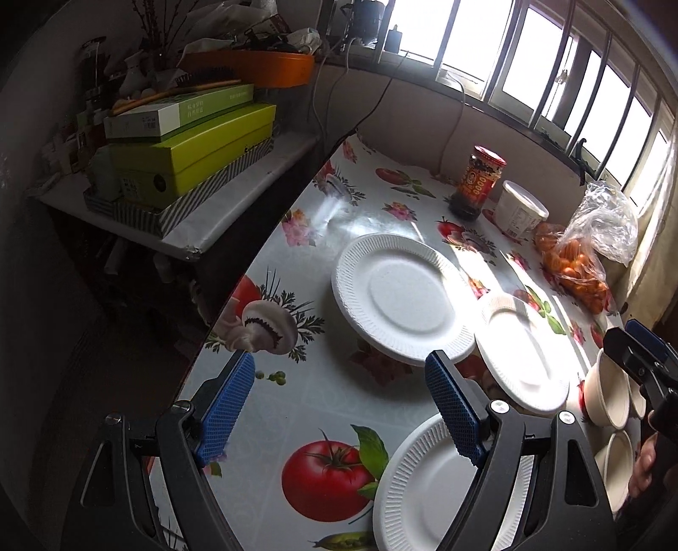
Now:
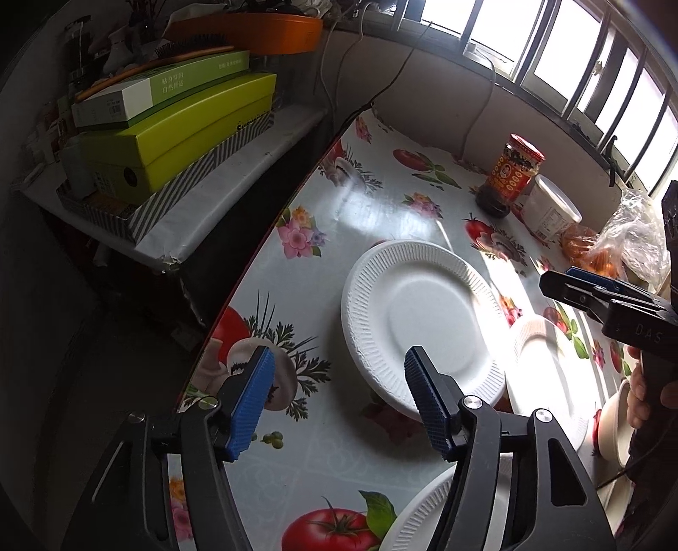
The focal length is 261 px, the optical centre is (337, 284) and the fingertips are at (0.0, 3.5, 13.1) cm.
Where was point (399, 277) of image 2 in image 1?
[378, 260]
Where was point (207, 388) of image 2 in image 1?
[225, 335]
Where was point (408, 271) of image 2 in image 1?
[385, 256]
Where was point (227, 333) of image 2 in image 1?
[243, 294]
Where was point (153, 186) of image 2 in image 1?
[179, 191]
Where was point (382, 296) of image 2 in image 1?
[364, 273]
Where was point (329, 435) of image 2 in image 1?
[323, 375]
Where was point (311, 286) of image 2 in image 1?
[308, 266]
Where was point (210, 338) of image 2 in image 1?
[230, 298]
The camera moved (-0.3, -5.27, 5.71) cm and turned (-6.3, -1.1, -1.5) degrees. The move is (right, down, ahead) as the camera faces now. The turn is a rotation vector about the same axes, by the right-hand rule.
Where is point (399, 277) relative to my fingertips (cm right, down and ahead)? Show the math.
Same point in image 1: (378, 260)
Lens distortion: small
Without the rotation = (378, 260) rotated by (6.3, 1.1, 1.5) degrees = (385, 232)
Shift in y = 232 - 277 = -45 px
Pixels from centre = 232 - 284 = -52 px
Depth = (focal length * move down - pixels from centre * move ahead) / shift = (261 * (-5.27) - (-52) * 5.71) / (-45) = (-1375.47 - (-296.92)) / (-45) = -1078.55 / (-45) = 24.0 cm
Right of the camera: about 5.9 cm
Down from the camera: about -0.6 cm
From the fingertips = (right, down, depth) - fingertips = (5.9, -0.6, 24.0) - (0.0, 3.5, 13.1) = (5.9, -4.1, 10.9) cm
Between the fingers? no
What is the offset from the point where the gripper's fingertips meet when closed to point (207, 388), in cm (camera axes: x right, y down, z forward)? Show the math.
Same point in image 1: (225, 335)
Lens distortion: too large to triangulate
Estimated depth: about 15.3 cm
Right of the camera: about -8.9 cm
Down from the camera: about 7.1 cm
From the fingertips = (right, down, depth) - fingertips = (-8.9, 7.1, 15.3) - (0.0, 3.5, 13.1) = (-8.9, 3.6, 2.2) cm
Between the fingers? no
